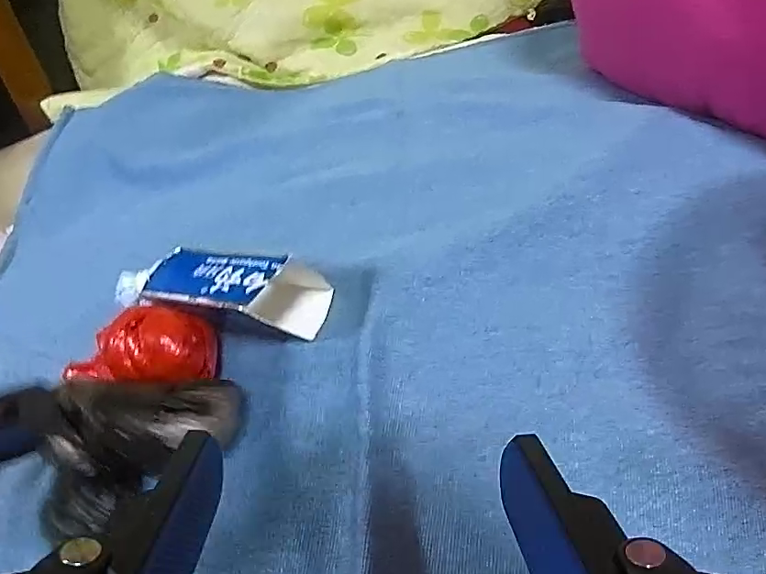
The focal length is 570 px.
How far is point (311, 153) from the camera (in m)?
0.498
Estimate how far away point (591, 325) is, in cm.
24.8
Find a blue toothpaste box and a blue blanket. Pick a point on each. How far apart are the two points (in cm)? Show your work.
Blue toothpaste box: pixel (276, 292), depth ~ 28.0 cm
Blue blanket: pixel (566, 259), depth ~ 28.5 cm
Difference across the image ~ 15.2 cm
Depth difference = 28.5 - 28.0 = 0.5 cm
Distance = sqrt(difference across the image**2 + depth difference**2) = sqrt(15.2**2 + 0.5**2) = 15.2 cm
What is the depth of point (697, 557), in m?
0.151
